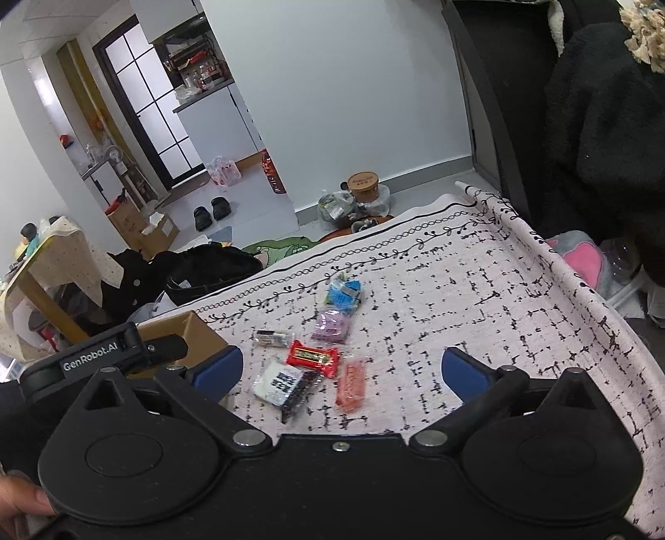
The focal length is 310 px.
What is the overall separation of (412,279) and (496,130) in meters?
0.21

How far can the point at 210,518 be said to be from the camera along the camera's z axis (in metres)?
0.03

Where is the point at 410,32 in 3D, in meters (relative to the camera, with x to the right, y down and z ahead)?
(0.277, -0.975, 0.951)

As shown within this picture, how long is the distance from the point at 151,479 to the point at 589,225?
0.40m

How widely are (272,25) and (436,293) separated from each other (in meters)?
1.18

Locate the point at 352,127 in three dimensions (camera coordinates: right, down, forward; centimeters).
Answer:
(4.8, -62.7, 123.0)

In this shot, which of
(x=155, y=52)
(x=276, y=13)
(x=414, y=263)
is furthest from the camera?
(x=155, y=52)

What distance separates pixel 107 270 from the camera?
92.9 centimetres

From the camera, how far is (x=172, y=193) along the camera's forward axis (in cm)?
278.0

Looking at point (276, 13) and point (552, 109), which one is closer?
point (552, 109)

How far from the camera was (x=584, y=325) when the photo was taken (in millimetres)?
232

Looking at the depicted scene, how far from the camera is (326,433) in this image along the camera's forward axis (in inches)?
11.11

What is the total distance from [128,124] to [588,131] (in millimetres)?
3438

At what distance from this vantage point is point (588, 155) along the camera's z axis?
0.677ft

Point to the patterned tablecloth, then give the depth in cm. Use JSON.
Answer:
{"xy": [478, 290], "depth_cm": 33.0}

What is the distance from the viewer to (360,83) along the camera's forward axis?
1099 mm

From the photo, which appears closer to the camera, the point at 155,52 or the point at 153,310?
the point at 153,310

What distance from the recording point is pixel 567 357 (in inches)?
9.07
